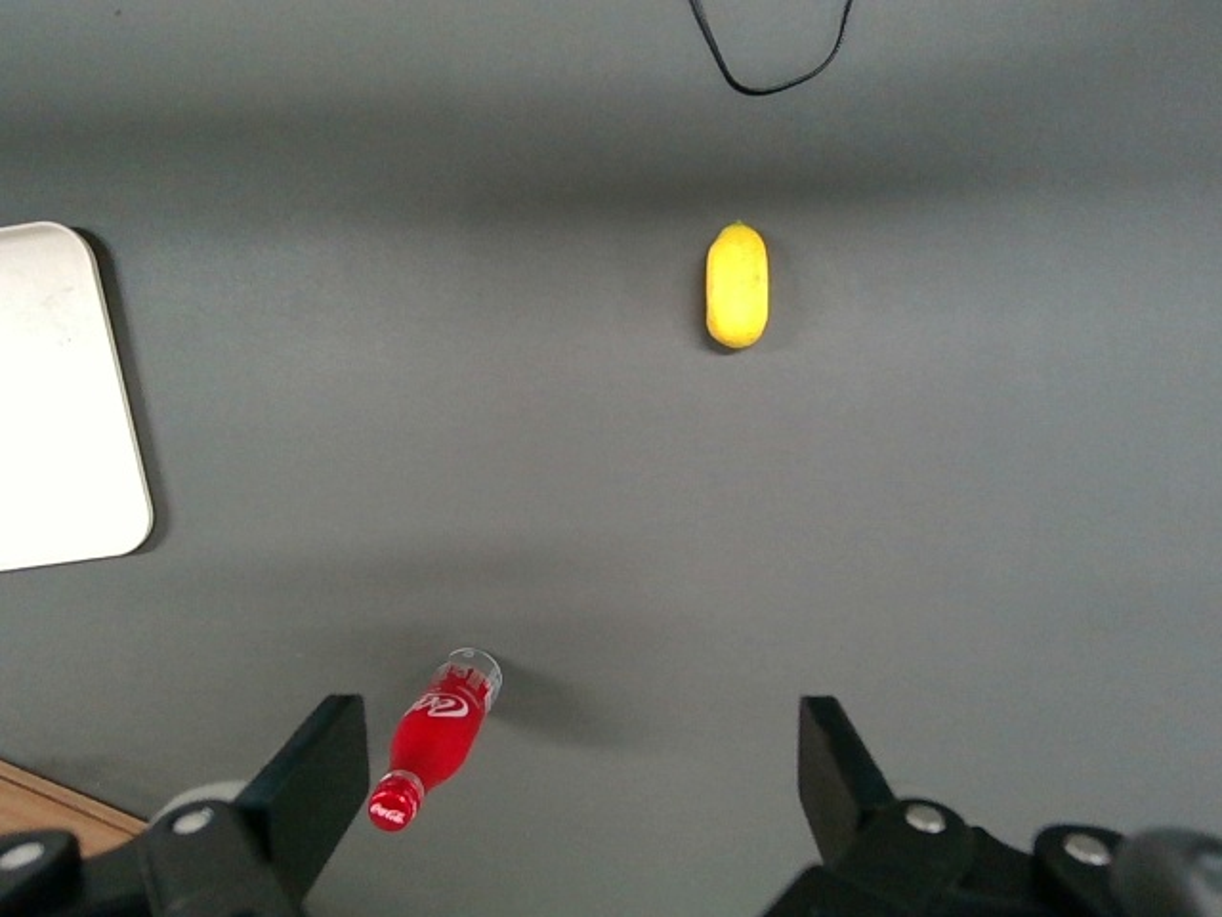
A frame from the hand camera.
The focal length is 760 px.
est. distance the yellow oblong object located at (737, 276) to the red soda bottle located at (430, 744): 0.364 m
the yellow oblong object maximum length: 0.087 m
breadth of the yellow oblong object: 0.041 m
